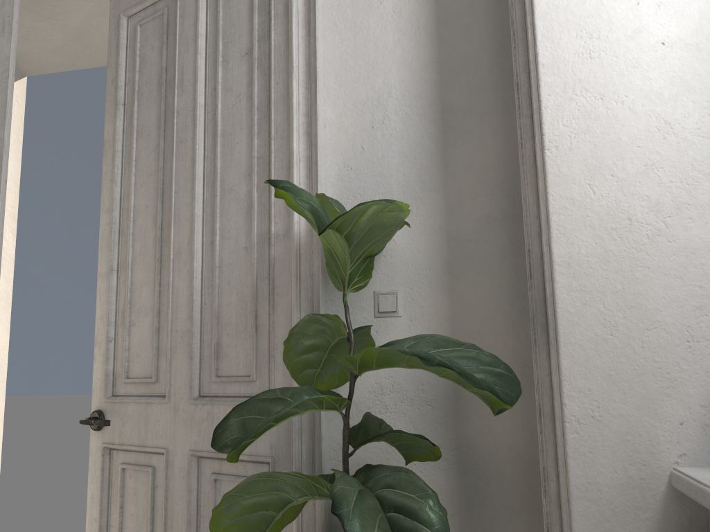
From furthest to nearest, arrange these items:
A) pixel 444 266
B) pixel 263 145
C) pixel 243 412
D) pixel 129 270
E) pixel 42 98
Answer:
pixel 42 98, pixel 129 270, pixel 263 145, pixel 444 266, pixel 243 412

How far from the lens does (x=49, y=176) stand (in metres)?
39.6

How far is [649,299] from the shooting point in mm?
1321

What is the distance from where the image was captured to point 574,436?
131 cm

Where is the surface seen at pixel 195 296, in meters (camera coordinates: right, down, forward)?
(-0.56, 0.09, 2.14)

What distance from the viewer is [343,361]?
1375 millimetres

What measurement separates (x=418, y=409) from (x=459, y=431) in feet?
0.42

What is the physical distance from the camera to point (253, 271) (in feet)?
6.57

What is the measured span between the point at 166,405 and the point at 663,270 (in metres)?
1.63

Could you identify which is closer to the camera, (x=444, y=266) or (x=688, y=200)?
(x=688, y=200)

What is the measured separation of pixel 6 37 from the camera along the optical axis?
2265 millimetres

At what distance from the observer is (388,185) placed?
1860mm

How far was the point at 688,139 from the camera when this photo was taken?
1.36 meters

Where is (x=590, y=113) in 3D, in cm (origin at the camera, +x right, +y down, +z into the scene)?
(54, -36, 141)

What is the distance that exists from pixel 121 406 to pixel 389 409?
1.11 m

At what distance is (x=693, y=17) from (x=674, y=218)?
0.47 m

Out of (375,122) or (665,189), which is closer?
(665,189)

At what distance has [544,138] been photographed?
142 centimetres

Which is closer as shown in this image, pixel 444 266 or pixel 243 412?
pixel 243 412

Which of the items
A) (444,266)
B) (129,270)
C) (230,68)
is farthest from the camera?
(129,270)

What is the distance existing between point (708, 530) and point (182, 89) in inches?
83.1

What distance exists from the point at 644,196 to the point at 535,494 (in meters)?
0.83

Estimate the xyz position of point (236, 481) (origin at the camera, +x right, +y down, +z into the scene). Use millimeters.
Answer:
(-375, 668, 1949)
